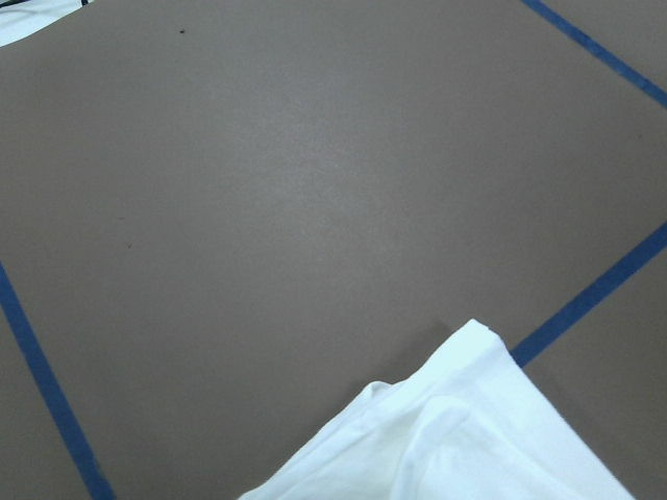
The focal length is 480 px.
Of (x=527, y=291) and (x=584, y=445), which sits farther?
(x=527, y=291)

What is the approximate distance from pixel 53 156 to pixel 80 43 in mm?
104

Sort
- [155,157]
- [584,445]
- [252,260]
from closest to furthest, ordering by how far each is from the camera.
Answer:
[584,445] < [252,260] < [155,157]

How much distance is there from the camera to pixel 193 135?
0.322 metres

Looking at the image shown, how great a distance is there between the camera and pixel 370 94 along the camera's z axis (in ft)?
1.067

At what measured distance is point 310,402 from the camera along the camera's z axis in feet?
0.812

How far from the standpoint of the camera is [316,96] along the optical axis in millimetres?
328

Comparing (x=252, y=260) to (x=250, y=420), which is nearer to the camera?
(x=250, y=420)

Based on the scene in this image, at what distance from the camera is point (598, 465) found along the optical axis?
22.3 cm

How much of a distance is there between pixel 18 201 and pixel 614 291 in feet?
1.189

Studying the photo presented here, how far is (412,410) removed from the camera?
0.234 metres

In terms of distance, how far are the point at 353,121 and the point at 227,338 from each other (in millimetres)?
160

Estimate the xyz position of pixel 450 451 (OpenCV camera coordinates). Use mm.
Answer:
(54, 96, 226)

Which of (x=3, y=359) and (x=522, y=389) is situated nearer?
(x=522, y=389)

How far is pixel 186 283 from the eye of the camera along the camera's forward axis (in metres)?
0.279

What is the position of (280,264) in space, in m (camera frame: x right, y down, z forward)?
(-0.031, 0.009, 0.280)

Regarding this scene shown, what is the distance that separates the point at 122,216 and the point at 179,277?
5.9 cm

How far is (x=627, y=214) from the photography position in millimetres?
276

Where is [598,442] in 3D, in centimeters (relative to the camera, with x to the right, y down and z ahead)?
(12.6, 9.3, 23.0)

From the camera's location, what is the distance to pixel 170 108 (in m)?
0.333

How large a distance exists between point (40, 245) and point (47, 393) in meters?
0.092

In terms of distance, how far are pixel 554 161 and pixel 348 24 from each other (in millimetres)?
177

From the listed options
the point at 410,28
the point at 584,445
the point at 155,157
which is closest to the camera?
the point at 584,445
